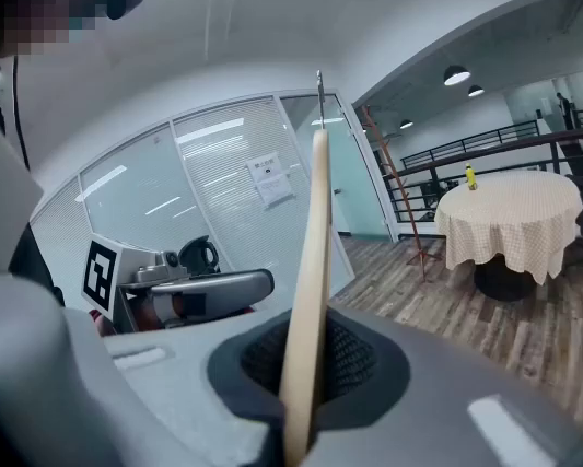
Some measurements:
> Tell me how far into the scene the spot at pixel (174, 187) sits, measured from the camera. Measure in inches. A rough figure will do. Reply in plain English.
The distance between the lens and the spot at pixel (174, 187) is 52in.
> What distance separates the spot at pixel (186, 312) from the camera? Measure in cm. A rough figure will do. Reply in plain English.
In this image, the depth of the spot at pixel (186, 312) is roughly 13cm.
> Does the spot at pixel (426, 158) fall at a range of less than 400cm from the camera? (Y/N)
N
